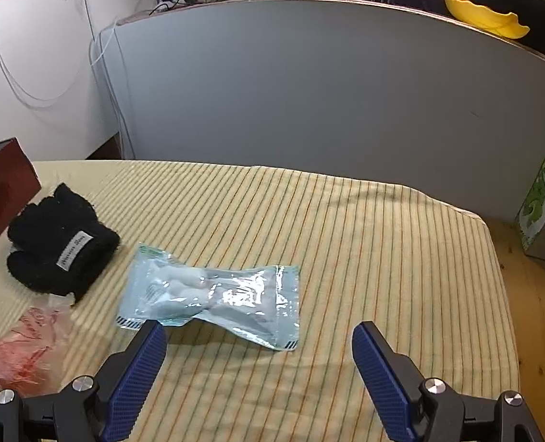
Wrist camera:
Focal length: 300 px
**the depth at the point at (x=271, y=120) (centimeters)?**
64.3 centimeters

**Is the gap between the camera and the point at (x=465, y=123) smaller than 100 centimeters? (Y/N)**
Y

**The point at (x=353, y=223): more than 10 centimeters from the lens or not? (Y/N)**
Y

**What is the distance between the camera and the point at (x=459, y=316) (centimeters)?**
18.9 centimeters

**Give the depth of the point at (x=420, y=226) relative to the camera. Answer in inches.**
10.2 inches

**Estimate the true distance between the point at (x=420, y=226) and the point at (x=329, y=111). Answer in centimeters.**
40.5 centimeters

